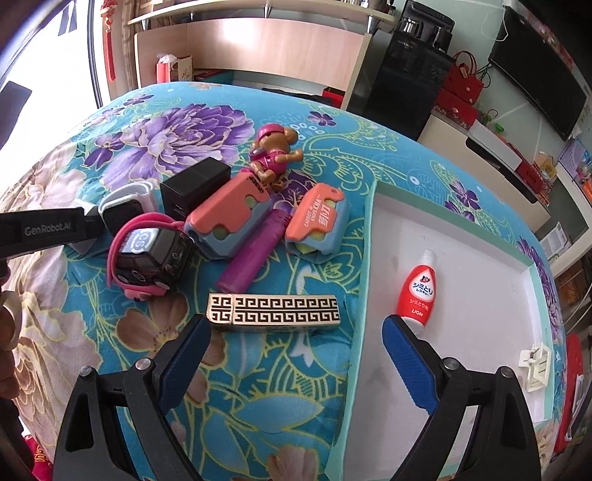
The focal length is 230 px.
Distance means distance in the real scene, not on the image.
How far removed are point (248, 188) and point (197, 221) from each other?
50mm

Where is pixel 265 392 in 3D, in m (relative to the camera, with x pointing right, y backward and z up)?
(-0.017, -0.112, -0.079)

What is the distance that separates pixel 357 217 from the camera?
0.669ft

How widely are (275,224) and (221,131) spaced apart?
17.0 centimetres

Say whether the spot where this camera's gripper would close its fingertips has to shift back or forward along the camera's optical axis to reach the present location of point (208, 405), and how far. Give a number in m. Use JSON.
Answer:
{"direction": "back", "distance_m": 0.028}

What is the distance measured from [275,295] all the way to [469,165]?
1.447 meters

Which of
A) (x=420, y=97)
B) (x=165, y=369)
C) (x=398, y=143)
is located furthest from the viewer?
(x=420, y=97)

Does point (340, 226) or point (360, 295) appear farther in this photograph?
point (340, 226)

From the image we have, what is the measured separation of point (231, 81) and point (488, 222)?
1792 mm

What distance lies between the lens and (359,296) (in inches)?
5.73

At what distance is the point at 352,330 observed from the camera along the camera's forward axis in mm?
143

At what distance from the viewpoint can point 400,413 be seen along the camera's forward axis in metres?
0.112

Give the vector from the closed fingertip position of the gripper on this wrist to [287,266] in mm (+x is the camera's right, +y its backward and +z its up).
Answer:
(-7, -34, 28)

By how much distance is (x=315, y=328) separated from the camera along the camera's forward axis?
0.434ft

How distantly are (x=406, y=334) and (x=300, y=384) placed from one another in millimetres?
69

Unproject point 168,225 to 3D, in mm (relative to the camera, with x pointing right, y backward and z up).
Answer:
(-86, -135, 20)

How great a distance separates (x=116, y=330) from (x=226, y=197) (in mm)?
120

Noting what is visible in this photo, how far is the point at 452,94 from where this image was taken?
32.34 inches

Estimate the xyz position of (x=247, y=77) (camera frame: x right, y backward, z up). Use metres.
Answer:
(-0.351, -1.270, 1.300)

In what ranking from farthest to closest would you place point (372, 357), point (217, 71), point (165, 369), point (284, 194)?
point (217, 71) → point (284, 194) → point (372, 357) → point (165, 369)

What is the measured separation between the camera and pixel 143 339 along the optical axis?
0.112 meters

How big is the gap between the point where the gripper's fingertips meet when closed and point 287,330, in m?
0.012

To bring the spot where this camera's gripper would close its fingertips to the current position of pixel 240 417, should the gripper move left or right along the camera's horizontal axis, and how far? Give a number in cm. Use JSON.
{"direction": "left", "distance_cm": 3.2}

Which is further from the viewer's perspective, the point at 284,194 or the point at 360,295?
the point at 284,194

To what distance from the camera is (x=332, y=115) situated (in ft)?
0.986

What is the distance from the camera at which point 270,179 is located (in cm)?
18.6

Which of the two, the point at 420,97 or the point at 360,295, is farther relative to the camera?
the point at 420,97
